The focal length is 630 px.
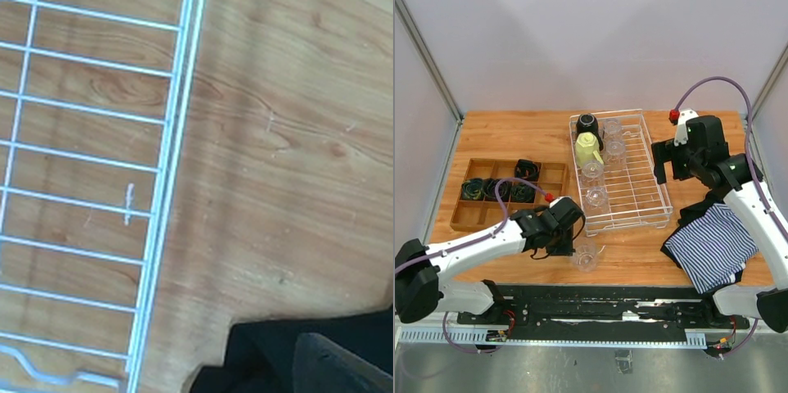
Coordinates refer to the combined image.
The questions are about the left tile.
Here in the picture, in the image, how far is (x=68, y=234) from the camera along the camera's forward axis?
391 millimetres

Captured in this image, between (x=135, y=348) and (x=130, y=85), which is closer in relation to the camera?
(x=135, y=348)

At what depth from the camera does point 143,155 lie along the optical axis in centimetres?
40.1

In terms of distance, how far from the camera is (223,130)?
40.8cm

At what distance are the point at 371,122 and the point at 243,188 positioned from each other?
3.62 inches

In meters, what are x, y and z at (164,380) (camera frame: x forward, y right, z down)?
(0.389, -0.020, 0.116)

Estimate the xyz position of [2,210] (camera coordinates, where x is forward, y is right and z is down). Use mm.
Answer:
(385, -121, 8)

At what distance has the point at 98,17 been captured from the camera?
0.41 metres

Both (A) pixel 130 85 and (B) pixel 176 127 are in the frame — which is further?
(A) pixel 130 85

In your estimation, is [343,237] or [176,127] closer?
[176,127]

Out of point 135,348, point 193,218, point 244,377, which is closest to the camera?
point 135,348

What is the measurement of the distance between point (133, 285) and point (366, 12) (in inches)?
8.91

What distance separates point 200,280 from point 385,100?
0.16 m

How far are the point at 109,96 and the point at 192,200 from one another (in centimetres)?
8.3

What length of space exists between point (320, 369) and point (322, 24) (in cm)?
32.8

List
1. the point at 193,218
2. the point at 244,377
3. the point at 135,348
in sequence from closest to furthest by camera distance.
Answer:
the point at 135,348 → the point at 244,377 → the point at 193,218

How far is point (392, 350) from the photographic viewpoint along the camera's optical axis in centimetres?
36.9

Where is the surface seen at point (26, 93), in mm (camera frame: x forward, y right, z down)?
(396, -107, -64)

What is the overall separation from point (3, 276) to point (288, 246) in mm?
180

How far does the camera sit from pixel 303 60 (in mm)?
418

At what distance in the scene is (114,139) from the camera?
15.73 inches

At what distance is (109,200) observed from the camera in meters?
0.40

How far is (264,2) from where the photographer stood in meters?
0.42
